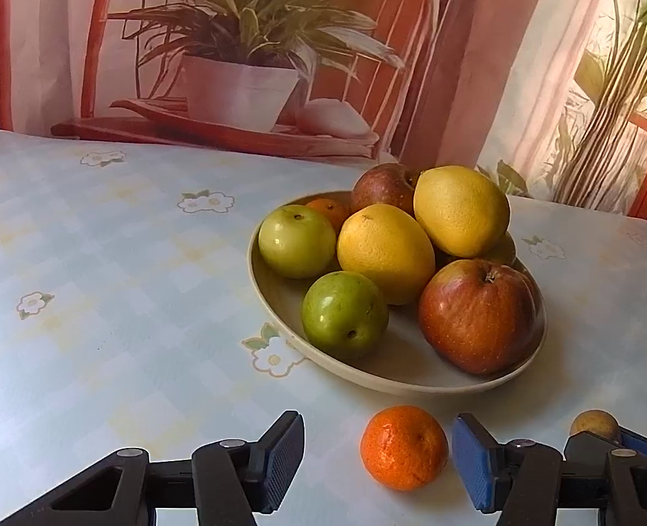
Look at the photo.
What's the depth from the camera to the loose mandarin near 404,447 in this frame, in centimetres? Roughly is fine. It's about 18 cm away.
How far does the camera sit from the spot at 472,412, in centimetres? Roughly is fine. That's 24 cm.
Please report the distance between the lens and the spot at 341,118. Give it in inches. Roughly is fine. Estimated at 22 in.
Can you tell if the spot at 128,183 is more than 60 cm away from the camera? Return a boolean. false
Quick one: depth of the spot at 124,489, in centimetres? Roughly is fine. I'd estimate 8 cm.
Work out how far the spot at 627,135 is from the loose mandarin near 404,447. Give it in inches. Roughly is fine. That's roughly 24 in.
